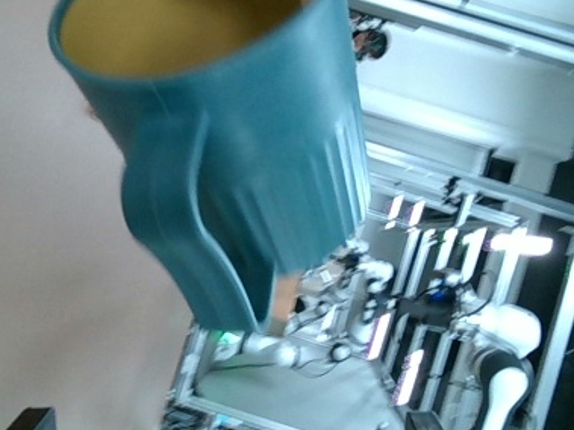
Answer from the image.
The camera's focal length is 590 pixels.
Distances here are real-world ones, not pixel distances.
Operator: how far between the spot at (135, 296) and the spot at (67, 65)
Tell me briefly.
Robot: Just about 39.0 inches.
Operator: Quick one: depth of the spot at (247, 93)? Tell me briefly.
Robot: Roughly 5.8 inches.
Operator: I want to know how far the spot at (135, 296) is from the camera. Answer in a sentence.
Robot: That's 43.5 inches.
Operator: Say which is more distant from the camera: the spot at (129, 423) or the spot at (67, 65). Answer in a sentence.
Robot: The farther one is the spot at (129, 423).
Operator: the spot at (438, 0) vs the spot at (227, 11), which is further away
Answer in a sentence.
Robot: The spot at (438, 0) is farther.
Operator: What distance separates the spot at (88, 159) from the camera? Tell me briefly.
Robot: Somewhere near 26.8 inches.
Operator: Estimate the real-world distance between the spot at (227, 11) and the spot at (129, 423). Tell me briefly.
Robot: Around 56.5 inches.
